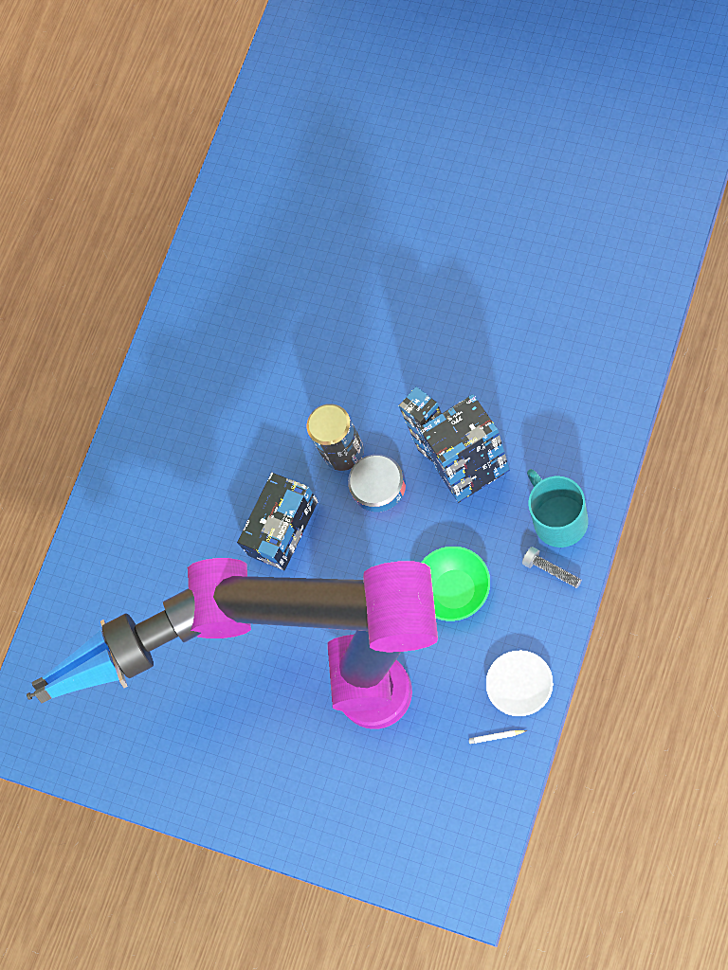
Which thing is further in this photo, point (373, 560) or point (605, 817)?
point (605, 817)

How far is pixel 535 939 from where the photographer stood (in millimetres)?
2889

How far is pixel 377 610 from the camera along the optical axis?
1913mm

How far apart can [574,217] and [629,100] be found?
22.7cm

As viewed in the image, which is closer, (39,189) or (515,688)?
(515,688)

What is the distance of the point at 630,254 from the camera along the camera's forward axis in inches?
99.24

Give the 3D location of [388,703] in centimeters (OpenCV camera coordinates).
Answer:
(3.4, 30.4, 223.1)

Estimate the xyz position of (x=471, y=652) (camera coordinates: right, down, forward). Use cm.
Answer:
(15.8, 24.6, 235.6)

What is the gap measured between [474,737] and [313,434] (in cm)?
50.4

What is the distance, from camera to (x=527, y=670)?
2328 mm

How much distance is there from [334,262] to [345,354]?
0.547 ft

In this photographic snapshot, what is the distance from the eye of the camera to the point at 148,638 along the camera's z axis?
85.52 inches

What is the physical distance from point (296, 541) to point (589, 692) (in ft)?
2.733

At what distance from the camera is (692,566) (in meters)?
3.061

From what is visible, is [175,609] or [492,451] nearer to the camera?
[175,609]

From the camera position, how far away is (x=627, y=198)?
100.55 inches

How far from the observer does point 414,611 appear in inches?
74.96

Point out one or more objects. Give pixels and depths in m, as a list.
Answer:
- box (464, 448): 2.273 m
- bolt (549, 567): 2.355 m
